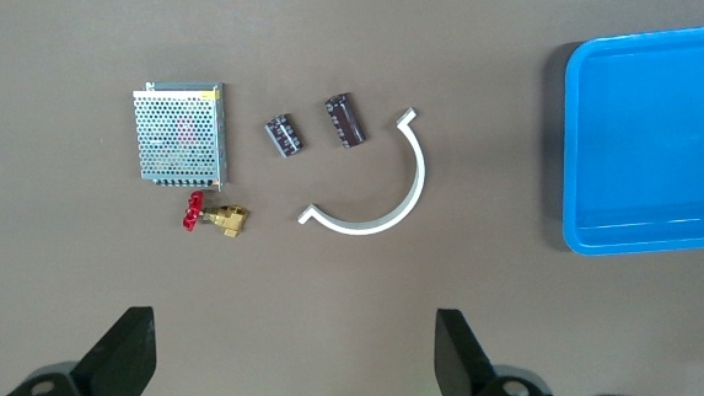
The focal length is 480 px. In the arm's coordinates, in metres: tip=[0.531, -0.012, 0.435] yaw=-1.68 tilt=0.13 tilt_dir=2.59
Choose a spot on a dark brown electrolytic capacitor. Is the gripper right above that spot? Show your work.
Dark brown electrolytic capacitor: pixel (340, 112)
Spot straight below the gripper: (336, 133)
Offset right in the picture ≈ 0.006 m
Offset up in the picture ≈ 0.026 m
Picture right, in the arm's axes = (cos(yaw), sin(yaw)) = (cos(-1.68), sin(-1.68)) = (-0.109, -0.994)
Picture up, in the arm's axes = (-sin(yaw), cos(yaw)) = (0.994, -0.109)
Move = offset right · picture right + offset up · picture up = 0.006 · (-0.109, -0.994) + 0.026 · (0.994, -0.109) = (0.025, -0.009) m
New position = tip + move = (0.531, -0.012) + (0.025, -0.009) = (0.556, -0.021) m
Length of the move = √(0.025² + (-0.009)²) = 0.027 m
Lined up (within 0.02 m)? 0.027 ≥ 0.02, so no
